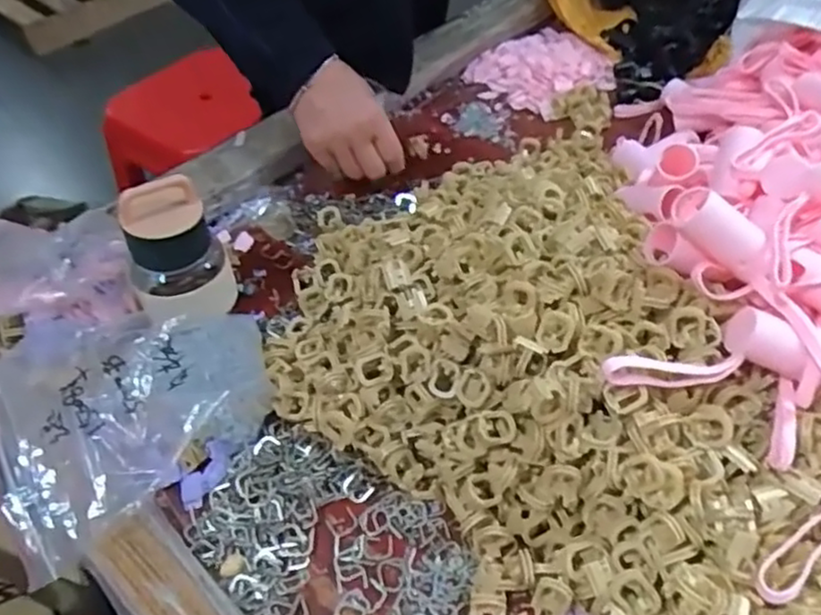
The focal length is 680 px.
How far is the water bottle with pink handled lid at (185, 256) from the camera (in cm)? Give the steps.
Edges: (154, 180), (196, 314)
Actual size ≈ 10.8 cm
Apparent size = √((196 − 154)² + (314 − 180)²) = 140 px
Distance from the camera = focal length × actual size / apparent size = 680 × 10.8 / 140 = 52.5 cm
